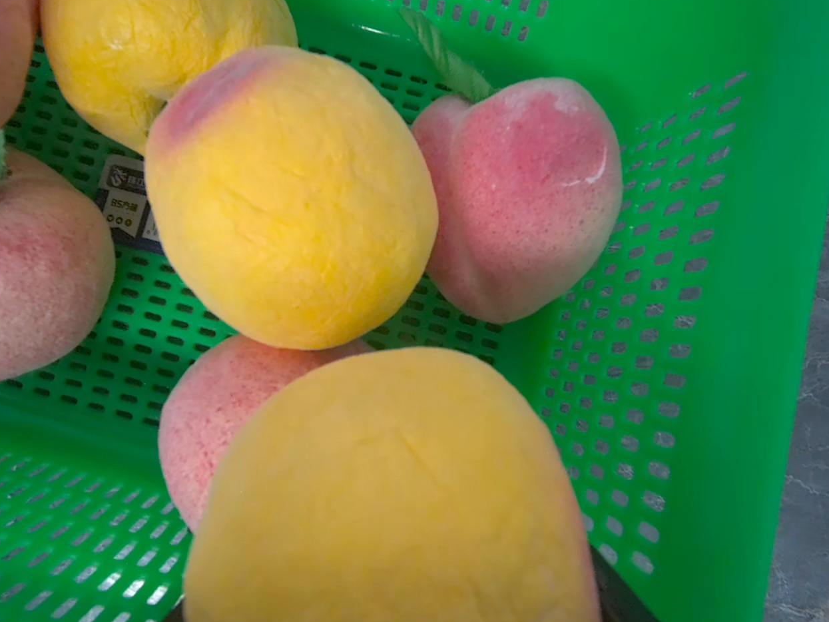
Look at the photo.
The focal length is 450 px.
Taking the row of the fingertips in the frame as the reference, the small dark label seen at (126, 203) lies above it.
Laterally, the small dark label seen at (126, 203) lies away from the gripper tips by 12.0 cm left.
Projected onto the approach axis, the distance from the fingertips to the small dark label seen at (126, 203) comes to 12.8 cm.
